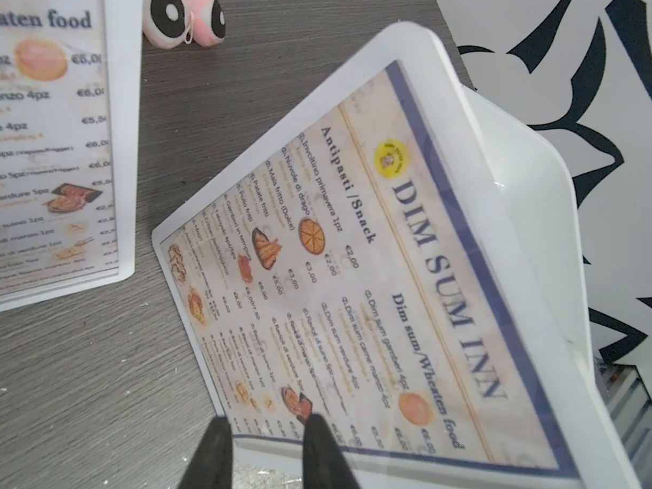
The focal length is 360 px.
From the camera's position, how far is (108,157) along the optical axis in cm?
13.6

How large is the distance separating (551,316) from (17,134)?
183mm

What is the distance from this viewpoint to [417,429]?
0.527 feet

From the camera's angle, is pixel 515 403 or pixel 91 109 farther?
pixel 515 403

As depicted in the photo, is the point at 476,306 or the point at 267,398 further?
the point at 267,398

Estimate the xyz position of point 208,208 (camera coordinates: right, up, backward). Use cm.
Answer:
(-7.0, 2.0, -20.4)

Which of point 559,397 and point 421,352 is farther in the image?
point 421,352

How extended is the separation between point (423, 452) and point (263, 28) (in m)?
0.36

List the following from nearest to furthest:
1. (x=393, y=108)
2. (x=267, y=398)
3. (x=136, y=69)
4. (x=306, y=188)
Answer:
(x=136, y=69) < (x=393, y=108) < (x=306, y=188) < (x=267, y=398)

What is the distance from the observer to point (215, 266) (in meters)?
0.21

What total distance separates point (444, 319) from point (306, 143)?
3.34 inches

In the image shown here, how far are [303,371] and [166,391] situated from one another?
0.12m

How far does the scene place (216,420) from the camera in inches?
3.59

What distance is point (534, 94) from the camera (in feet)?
1.82

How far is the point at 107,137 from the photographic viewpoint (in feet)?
0.42

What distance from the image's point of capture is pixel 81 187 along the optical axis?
0.465 feet

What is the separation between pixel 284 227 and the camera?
17.4 centimetres

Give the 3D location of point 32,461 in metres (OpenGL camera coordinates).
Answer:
(-0.174, -0.121, -0.188)

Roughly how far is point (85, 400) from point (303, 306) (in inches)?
6.27

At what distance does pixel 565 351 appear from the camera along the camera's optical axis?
12.4 centimetres

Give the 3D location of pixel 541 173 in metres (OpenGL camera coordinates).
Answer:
(0.242, 0.078, -0.466)

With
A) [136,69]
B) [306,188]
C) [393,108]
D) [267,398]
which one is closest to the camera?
[136,69]
